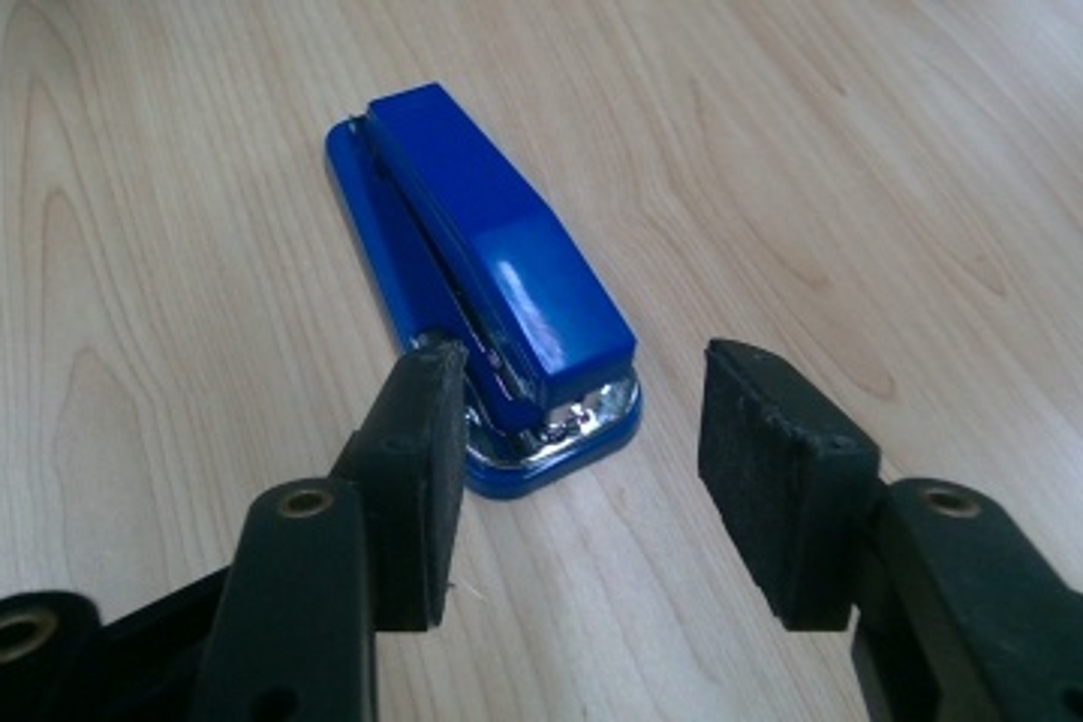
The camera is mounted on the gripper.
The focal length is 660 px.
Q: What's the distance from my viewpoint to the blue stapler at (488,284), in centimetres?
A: Somewhere near 15.1 centimetres.
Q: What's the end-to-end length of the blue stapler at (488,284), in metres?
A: Probably 0.116 metres.
